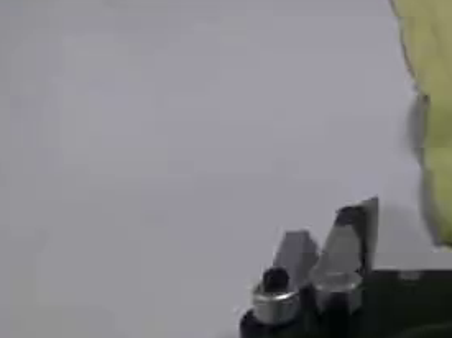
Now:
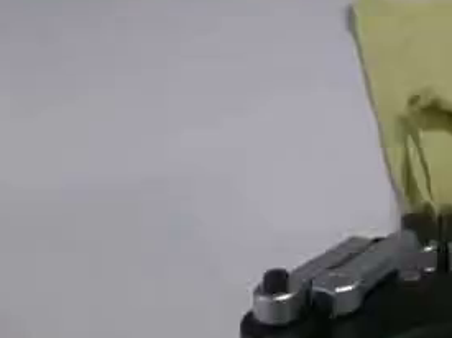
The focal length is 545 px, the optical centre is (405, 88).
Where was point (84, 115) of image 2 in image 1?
[207, 28]
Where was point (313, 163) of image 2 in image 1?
[373, 54]
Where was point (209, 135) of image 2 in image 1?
[297, 39]
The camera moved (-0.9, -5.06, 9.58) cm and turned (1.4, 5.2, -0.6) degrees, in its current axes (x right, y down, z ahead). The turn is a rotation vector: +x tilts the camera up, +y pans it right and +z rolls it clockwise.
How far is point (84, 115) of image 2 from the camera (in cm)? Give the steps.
In image 1: (207, 28)
Lens distortion: small
With the camera's turn undone = (207, 28) rotated by (-1.4, -5.2, 0.6) degrees = (150, 37)
Shift in y = 37 − 115 = -78 px
Pixels from centre = 37 − 88 = -51 px
Depth = (focal length × move down − pixels from centre × move ahead) ÷ shift = (545 × (-5.06) − (-51) × 9.58) ÷ (-78) = (-2757.7 − (-488.58)) ÷ (-78) = -2269.12 ÷ (-78) = 29.1 cm
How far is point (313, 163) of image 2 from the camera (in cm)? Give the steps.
In image 1: (373, 54)
Lens distortion: small
With the camera's turn undone = (373, 54) rotated by (-1.4, -5.2, 0.6) degrees = (323, 67)
Shift in y = 67 − 163 = -96 px
Pixels from centre = 67 − 88 = -21 px
Depth = (focal length × move down − pixels from centre × move ahead) ÷ shift = (545 × (-5.06) − (-21) × 9.58) ÷ (-96) = (-2757.7 − (-201.18)) ÷ (-96) = -2556.52 ÷ (-96) = 26.6 cm
